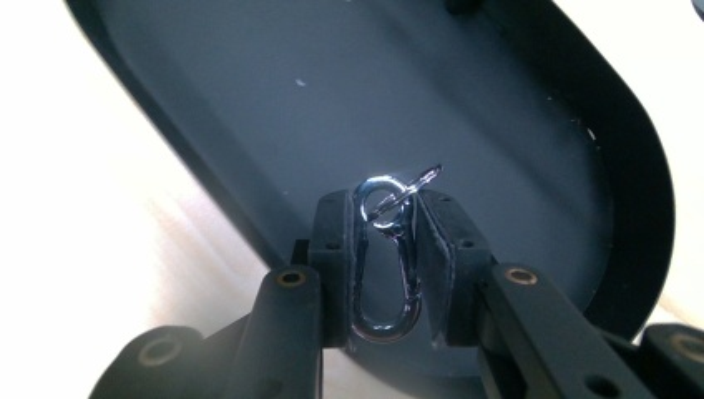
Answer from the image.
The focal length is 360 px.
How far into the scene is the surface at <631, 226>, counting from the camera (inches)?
~6.3 in.
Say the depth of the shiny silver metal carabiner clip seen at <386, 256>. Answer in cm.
~16.1 cm.
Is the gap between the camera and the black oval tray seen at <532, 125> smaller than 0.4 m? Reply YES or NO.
YES.
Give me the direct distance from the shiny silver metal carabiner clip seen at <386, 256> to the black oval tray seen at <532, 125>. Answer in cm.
~9.4 cm.
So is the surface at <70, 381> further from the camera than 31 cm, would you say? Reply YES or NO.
NO.
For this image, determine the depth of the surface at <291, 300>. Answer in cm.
~6.6 cm.
